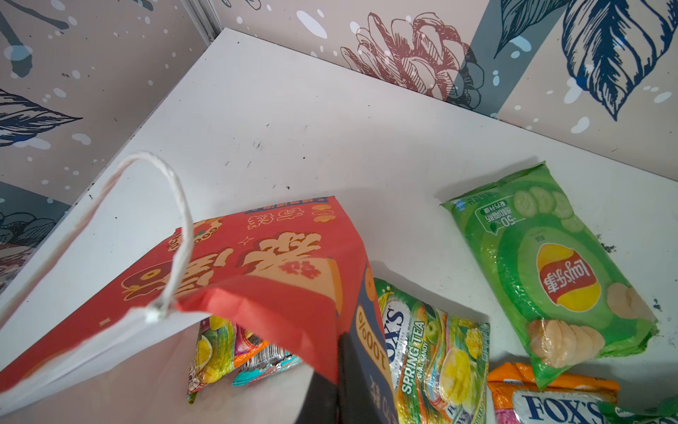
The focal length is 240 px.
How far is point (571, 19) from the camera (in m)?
0.284
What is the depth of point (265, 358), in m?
0.276
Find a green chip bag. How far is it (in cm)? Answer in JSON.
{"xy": [577, 312], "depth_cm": 26.6}
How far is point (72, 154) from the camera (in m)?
0.438
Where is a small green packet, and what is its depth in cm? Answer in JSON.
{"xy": [436, 345], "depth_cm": 27.1}
